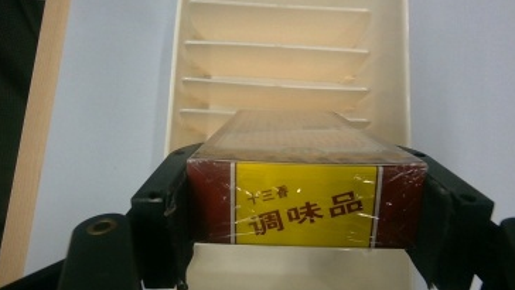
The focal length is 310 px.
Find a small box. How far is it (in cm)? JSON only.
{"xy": [300, 183], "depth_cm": 7.5}
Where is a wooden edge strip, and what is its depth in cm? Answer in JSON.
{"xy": [48, 54], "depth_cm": 26.6}
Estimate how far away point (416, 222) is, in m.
0.079
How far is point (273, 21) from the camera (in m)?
0.212
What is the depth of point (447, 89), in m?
0.270
